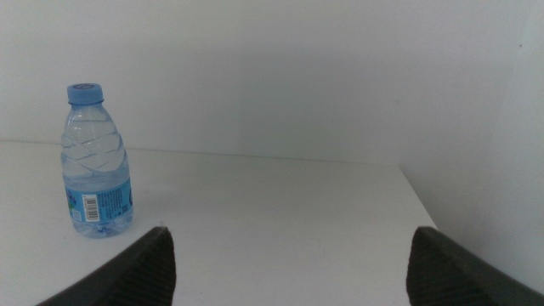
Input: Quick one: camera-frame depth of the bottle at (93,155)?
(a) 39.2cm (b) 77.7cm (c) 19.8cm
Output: a
